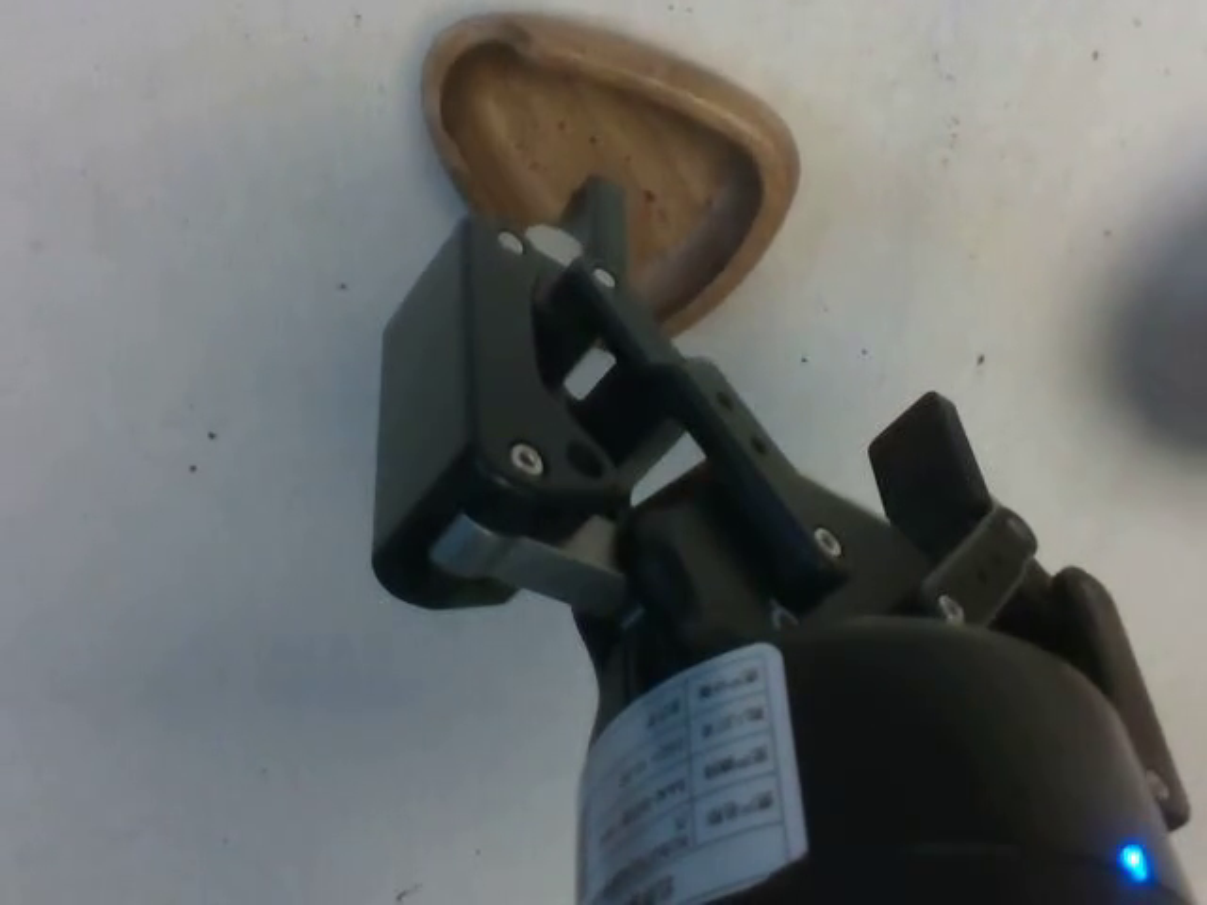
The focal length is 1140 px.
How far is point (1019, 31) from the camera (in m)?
0.28
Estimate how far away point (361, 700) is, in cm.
42.5
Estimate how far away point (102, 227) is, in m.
0.32
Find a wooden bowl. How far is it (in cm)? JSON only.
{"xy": [538, 102], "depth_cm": 28.9}
